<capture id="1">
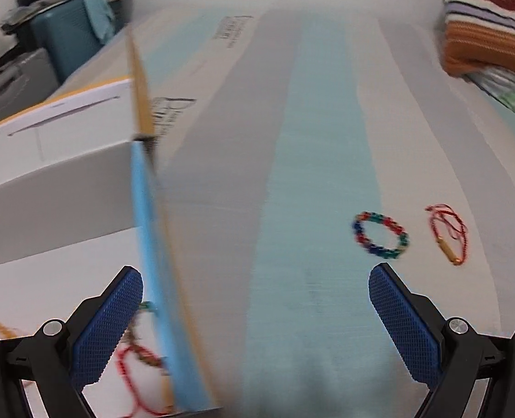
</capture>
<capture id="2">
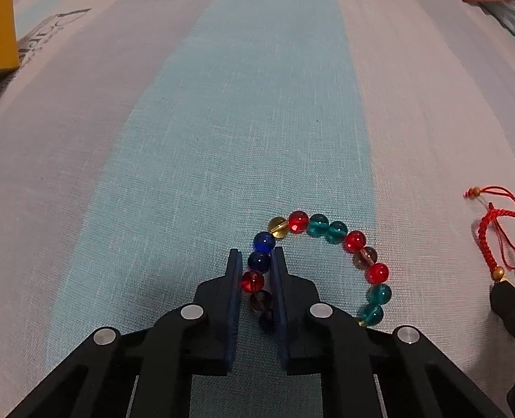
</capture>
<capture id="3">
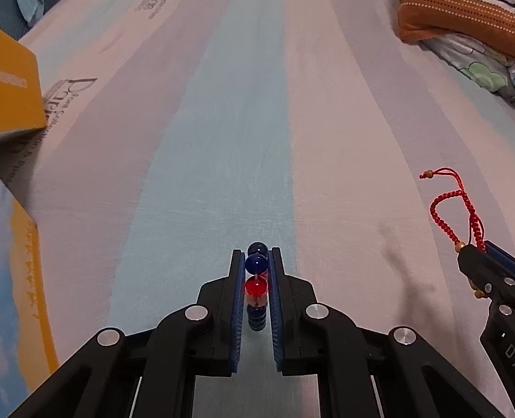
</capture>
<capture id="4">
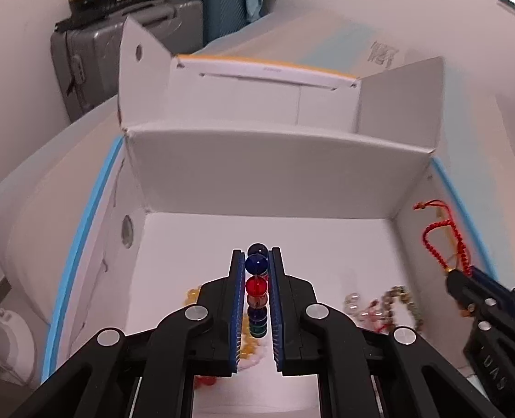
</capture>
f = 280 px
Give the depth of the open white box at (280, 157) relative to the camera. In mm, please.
It's about 273 mm away.
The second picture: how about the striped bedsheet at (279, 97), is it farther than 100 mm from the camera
yep
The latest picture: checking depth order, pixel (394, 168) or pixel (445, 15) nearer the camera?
The closer one is pixel (394, 168).
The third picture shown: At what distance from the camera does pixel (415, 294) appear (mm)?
Pixel (415, 294) sits about 216 mm away.
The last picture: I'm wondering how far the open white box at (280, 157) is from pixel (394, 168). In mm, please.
About 132 mm.
